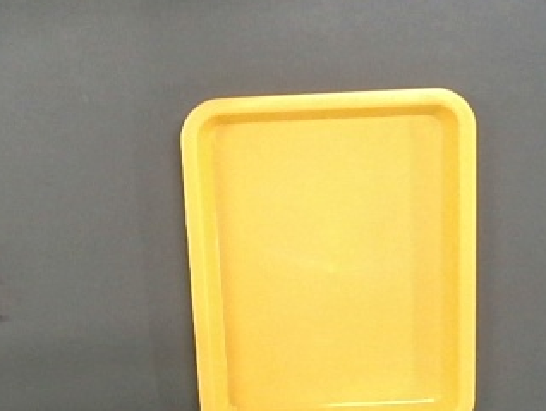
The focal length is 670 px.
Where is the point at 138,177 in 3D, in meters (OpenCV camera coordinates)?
(-0.129, -0.026, 0.637)

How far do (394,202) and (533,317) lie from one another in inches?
7.18

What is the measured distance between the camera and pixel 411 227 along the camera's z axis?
0.642 m

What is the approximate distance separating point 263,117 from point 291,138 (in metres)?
0.034

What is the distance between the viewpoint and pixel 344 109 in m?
0.604

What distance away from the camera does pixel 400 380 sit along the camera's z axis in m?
0.664

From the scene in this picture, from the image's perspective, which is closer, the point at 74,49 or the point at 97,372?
the point at 74,49

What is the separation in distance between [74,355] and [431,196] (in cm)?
38.7

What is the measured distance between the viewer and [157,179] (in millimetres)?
637

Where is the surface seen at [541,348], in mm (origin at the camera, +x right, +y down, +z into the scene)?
(268, 143, 660)

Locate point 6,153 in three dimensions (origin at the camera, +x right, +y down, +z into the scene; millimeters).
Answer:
(-257, -49, 635)

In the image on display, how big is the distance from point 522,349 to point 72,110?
1.633ft

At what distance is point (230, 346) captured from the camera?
65.8cm

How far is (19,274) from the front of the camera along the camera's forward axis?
0.652 metres

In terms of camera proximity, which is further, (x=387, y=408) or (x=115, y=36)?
(x=387, y=408)

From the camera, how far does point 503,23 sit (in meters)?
0.616

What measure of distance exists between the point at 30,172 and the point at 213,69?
20.3 centimetres

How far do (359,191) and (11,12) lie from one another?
0.366 metres

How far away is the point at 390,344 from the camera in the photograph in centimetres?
65.9

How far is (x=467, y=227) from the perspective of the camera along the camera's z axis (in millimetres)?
618
